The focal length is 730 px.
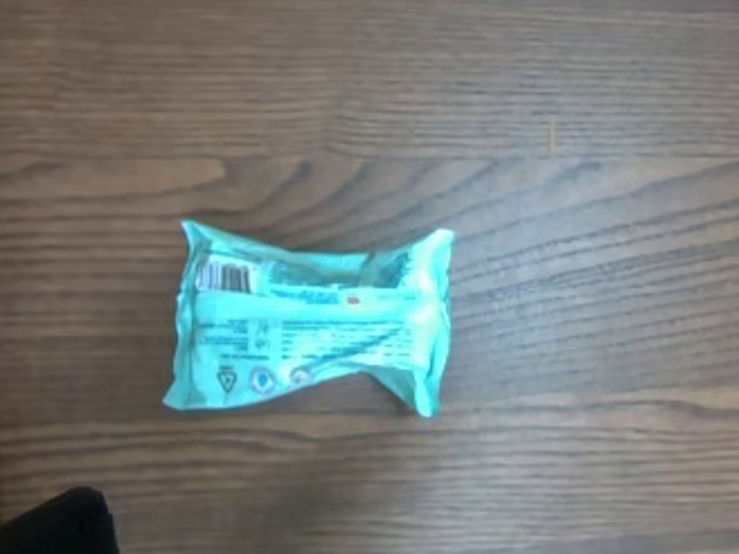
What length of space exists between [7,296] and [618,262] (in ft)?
0.95

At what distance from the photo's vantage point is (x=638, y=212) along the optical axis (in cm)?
36.2

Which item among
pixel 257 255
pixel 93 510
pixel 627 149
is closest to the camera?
pixel 93 510

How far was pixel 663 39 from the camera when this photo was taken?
369mm

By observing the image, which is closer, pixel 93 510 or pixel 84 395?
pixel 93 510

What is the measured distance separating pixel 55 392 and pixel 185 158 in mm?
123

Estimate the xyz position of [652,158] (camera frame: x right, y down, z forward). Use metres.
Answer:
(0.148, -0.062, 0.364)

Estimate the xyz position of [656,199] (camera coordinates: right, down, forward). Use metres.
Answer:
(0.150, -0.041, 0.363)

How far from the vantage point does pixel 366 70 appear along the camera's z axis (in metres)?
0.37

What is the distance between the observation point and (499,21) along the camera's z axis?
0.37 m

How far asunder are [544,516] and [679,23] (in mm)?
268

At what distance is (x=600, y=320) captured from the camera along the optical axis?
0.36m

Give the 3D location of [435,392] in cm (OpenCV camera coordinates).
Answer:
(3.1, 5.1, 32.6)

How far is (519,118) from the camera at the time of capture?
1.203 feet

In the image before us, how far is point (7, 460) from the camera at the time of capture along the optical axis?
0.36 meters

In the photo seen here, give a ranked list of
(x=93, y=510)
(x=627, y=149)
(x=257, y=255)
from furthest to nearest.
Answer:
(x=627, y=149), (x=257, y=255), (x=93, y=510)

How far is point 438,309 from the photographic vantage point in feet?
1.07

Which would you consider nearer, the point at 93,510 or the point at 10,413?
the point at 93,510

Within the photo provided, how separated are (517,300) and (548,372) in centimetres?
3.9

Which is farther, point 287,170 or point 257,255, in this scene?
point 287,170

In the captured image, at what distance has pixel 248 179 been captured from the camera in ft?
1.20

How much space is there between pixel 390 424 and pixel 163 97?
0.625 feet

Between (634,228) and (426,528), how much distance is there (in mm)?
182
